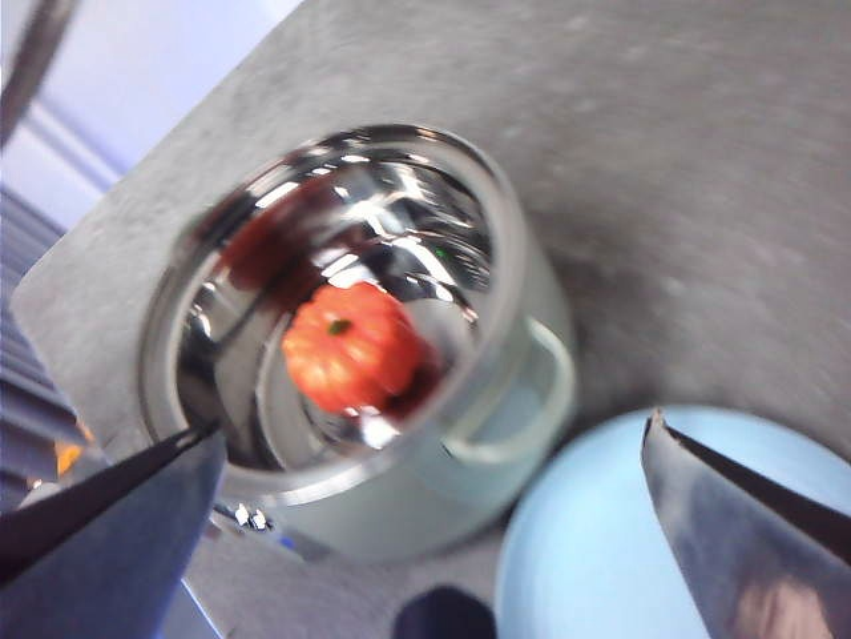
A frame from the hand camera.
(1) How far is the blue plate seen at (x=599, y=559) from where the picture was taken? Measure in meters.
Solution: 0.328m
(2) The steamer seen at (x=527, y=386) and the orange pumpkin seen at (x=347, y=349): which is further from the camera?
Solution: The orange pumpkin
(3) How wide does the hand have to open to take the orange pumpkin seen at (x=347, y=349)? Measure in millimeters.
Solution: 75mm
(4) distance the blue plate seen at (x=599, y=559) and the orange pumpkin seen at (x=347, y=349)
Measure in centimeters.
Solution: 18.0cm
